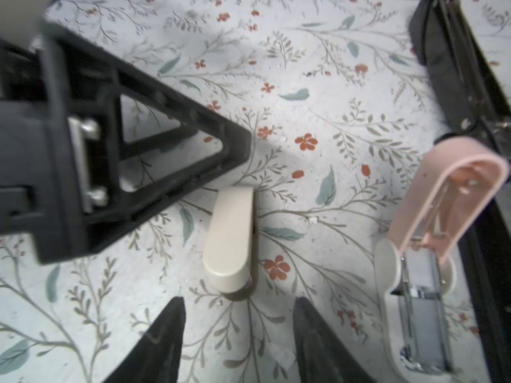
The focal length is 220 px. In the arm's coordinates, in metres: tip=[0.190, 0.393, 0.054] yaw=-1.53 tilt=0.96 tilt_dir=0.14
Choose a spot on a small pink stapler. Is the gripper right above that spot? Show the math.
Small pink stapler: at (462, 173)
Spot straight below the gripper: (247, 308)
Offset right in the picture: about 0.097 m
Offset up in the picture: about 0.045 m
Picture right, in the arm's axes = (cos(yaw), sin(yaw)) = (cos(-1.53), sin(-1.53)) = (0.041, -0.999)
Picture up, in the arm's axes = (-sin(yaw), cos(yaw)) = (0.999, 0.041)
Move = offset right * picture right + offset up * picture up = 0.097 * (0.041, -0.999) + 0.045 * (0.999, 0.041) = (0.049, -0.095) m
Goal = tip + move = (0.190, 0.393) + (0.049, -0.095) = (0.239, 0.298) m
Distance to move = sqrt(0.049^2 + (-0.095)^2) = 0.107 m
Lined up (within 0.02 m)? 0.107 >= 0.02, so no
